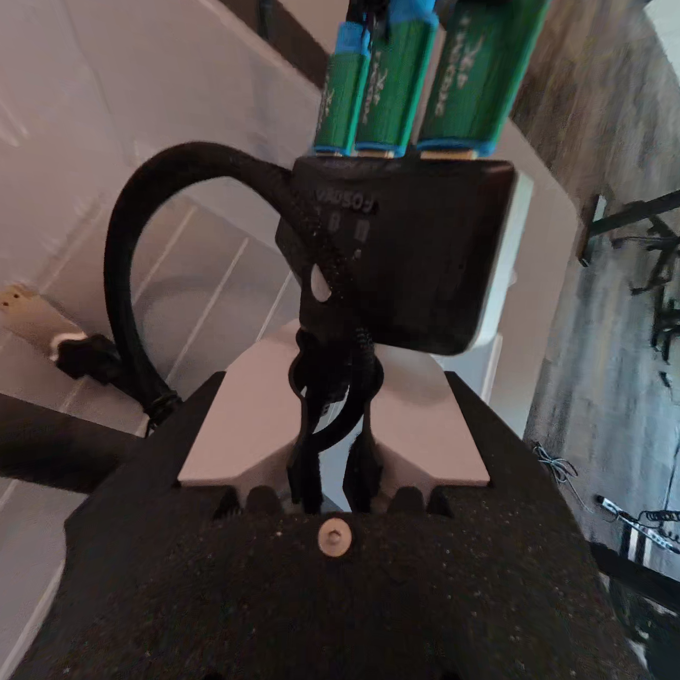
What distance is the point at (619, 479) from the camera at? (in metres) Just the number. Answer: 1.742
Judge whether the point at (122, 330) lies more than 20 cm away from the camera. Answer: Nope
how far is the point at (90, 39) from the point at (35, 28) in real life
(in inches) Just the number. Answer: 0.9
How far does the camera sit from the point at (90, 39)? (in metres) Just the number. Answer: 0.159
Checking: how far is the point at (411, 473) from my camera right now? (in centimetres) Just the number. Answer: 6.6
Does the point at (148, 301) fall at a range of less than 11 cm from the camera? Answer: Nope
